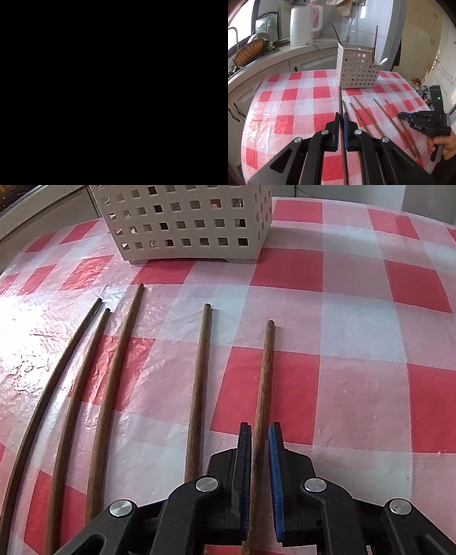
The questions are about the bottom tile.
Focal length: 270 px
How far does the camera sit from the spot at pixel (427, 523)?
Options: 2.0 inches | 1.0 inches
2.0 inches
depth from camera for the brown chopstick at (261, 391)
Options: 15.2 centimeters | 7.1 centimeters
15.2 centimeters
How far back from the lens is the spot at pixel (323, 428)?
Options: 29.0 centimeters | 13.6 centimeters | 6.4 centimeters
13.6 centimeters
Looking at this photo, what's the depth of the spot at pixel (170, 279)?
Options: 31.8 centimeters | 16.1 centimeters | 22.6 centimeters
22.6 centimeters
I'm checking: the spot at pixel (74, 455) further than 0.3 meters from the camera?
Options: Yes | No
No
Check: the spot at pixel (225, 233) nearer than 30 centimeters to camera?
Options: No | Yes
Yes
